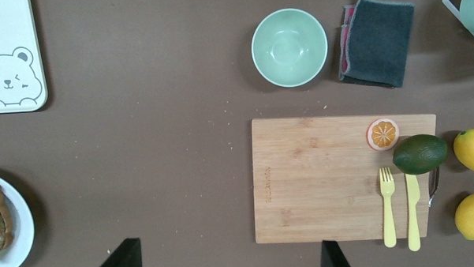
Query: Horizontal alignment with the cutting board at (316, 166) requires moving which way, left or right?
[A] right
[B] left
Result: [A]
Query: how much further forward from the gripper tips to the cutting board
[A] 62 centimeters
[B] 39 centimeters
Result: [B]
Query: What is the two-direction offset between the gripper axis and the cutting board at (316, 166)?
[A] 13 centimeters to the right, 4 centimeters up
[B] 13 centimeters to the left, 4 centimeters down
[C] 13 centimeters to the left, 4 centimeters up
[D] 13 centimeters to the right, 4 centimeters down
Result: [D]
